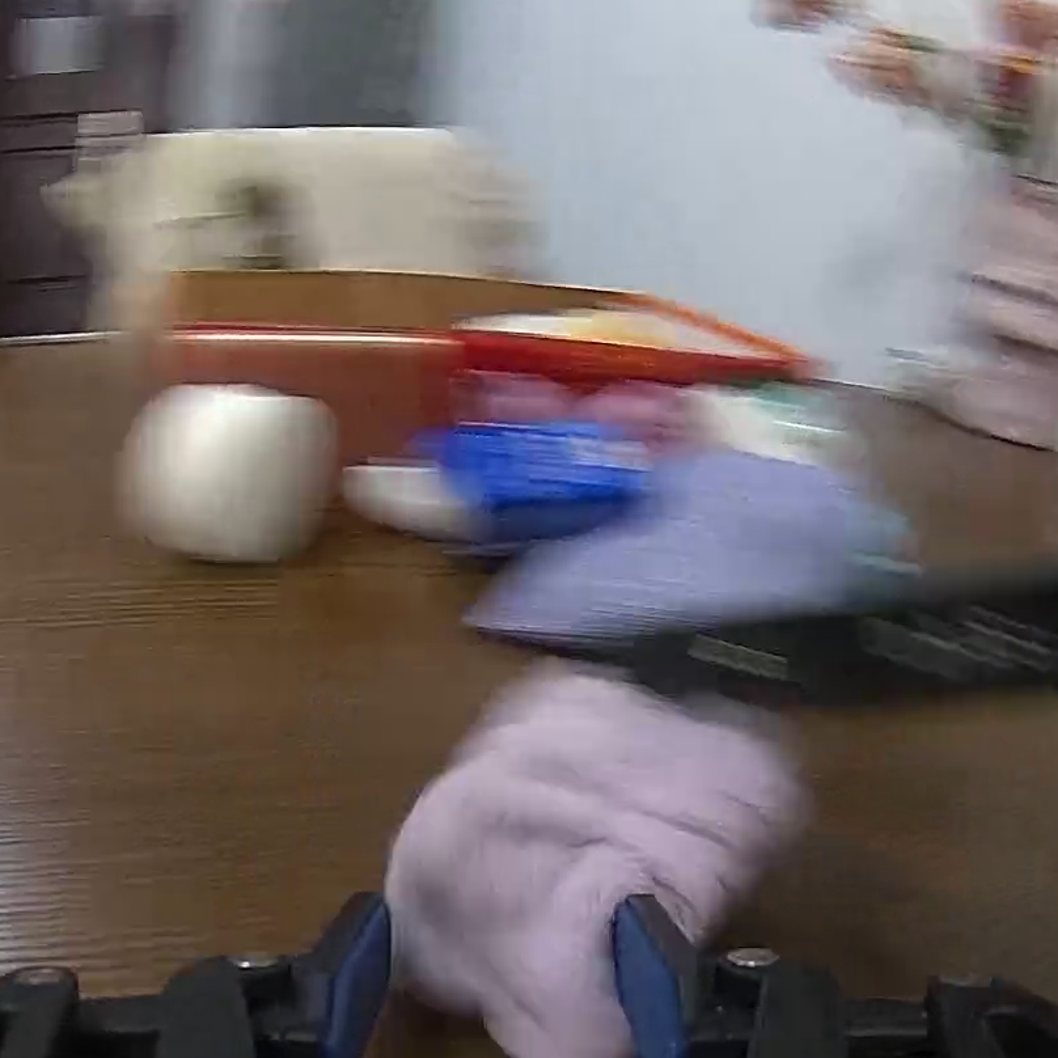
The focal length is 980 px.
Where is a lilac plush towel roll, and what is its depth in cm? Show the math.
Location: (591, 792)
Edges: (466, 1013), (684, 706)
Size in the image = sqrt((684 - 466)^2 + (1013 - 706)^2) = 377 px
Real size: about 6.5 cm
Distance = focal length * real size / size in the image = 980 * 6.5 / 377 = 16.9 cm
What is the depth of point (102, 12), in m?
3.510
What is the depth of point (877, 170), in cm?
102.7
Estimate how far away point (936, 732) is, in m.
0.292
